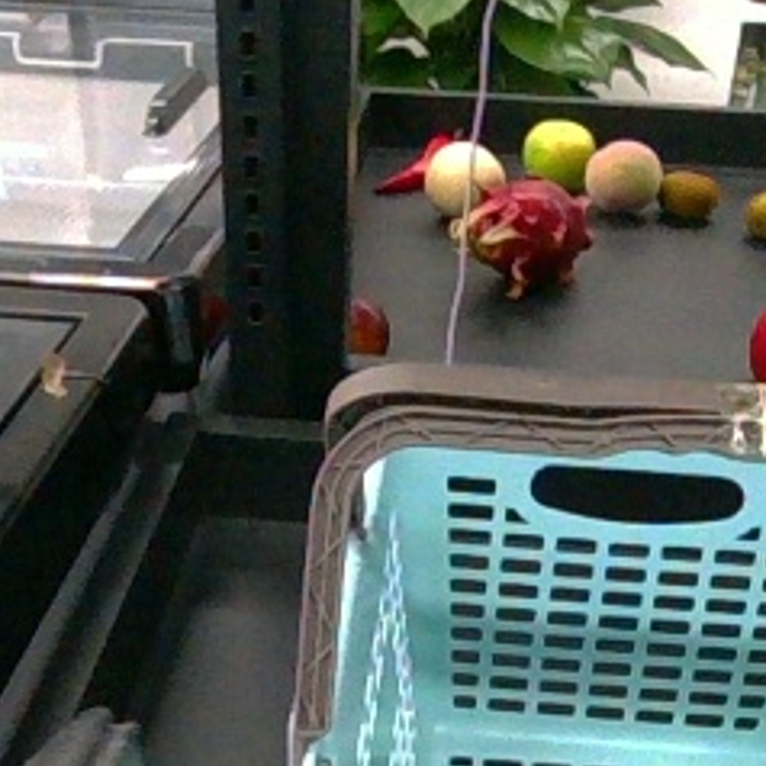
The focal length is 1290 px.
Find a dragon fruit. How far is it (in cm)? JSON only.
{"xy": [526, 226], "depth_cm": 120.7}
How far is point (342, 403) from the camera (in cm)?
45.2
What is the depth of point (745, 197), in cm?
150.4
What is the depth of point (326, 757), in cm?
44.0
